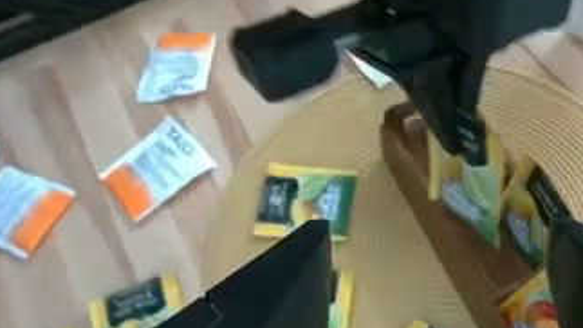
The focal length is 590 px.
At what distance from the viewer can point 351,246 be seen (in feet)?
1.52

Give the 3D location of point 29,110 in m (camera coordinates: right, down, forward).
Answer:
(-0.239, -0.050, 0.595)

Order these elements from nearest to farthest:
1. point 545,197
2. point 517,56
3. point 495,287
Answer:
point 545,197, point 495,287, point 517,56

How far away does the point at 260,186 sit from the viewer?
506 millimetres

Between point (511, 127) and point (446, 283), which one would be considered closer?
point (446, 283)

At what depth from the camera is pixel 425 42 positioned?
10.11 inches

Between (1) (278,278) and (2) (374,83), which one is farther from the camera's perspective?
(2) (374,83)

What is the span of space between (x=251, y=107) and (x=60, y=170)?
0.568ft

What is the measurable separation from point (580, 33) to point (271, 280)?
530 mm

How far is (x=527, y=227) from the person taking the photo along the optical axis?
40.4cm

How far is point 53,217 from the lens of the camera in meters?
0.53

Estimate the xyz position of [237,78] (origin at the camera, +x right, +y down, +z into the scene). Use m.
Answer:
(-0.048, -0.081, 0.572)

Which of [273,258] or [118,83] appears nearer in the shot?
[273,258]

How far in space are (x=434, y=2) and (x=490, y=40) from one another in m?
0.03

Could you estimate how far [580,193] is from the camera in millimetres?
448

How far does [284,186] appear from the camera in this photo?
498 millimetres

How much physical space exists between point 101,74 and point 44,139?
8.1cm

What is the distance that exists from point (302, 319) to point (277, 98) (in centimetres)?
16.8

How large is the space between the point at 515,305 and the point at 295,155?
0.742ft

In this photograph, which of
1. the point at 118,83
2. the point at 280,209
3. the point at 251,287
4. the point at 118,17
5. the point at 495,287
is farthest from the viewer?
the point at 118,17

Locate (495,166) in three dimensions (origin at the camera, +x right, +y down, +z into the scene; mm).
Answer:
(118, 2, 327)

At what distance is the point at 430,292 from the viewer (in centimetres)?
43.2

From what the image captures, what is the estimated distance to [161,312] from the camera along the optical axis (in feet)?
1.52
